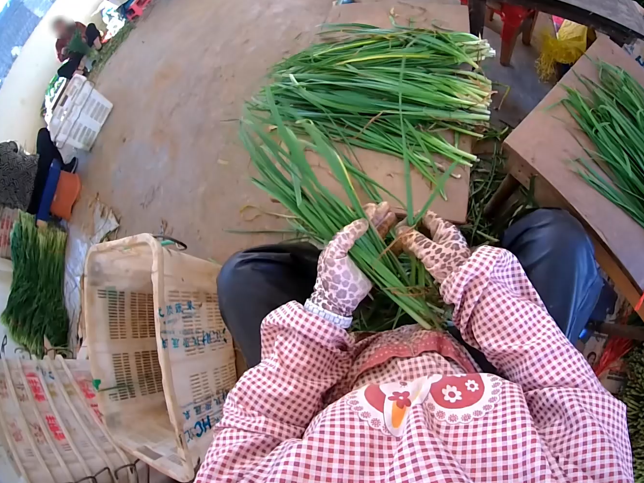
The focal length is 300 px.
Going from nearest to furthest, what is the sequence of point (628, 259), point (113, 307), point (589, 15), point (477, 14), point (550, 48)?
1. point (628, 259)
2. point (589, 15)
3. point (477, 14)
4. point (550, 48)
5. point (113, 307)

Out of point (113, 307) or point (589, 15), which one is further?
point (113, 307)

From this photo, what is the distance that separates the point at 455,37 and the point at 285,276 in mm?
525

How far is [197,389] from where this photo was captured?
0.712 m

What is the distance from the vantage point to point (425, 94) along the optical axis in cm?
42.8

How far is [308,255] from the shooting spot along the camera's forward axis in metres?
0.497

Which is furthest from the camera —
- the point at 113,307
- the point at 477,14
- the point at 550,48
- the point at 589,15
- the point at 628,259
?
the point at 113,307

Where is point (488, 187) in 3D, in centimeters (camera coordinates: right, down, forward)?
(46.2, -15.0, 72.8)

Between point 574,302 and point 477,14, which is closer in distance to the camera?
point 574,302

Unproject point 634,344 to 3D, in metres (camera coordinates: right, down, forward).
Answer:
(0.884, 0.325, 0.454)

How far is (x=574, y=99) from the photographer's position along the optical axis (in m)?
0.318

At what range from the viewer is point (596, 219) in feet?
0.991

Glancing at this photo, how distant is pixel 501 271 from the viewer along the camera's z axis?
1.021 feet

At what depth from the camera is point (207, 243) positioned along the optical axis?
101.4 cm

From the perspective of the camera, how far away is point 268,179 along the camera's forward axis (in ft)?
1.376

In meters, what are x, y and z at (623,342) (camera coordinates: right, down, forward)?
(0.847, 0.315, 0.481)

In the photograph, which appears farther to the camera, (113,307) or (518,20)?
(113,307)

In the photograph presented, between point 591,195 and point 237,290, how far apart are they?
55.7cm

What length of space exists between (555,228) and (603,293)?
0.571 meters

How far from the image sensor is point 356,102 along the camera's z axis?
0.485m

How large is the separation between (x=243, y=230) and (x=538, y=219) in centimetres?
86.0

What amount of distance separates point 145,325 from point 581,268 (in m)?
1.311

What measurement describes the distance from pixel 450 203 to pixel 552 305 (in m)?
0.227
